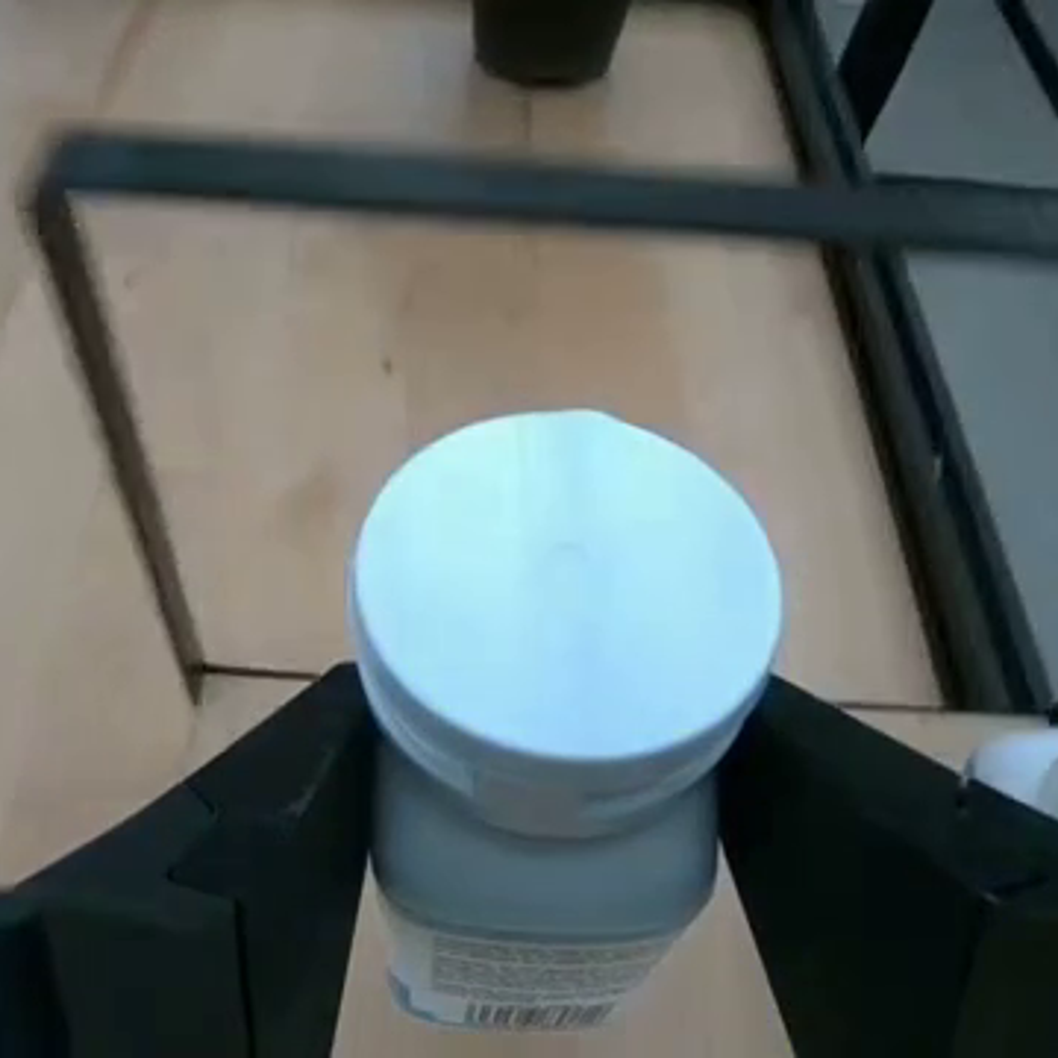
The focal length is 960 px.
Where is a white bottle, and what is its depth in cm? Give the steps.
Position in the image: (565, 606)
Edge pixels: (377, 720), (742, 720)
Size in the image = 742 - 377 = 365 px
Physical size ≈ 3.1 cm
Depth = focal length · physical size / size in the image = 960 · 3.1 / 365 = 8.2 cm
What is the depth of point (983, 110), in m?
1.927
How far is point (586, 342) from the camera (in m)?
0.342
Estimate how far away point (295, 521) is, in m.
0.293
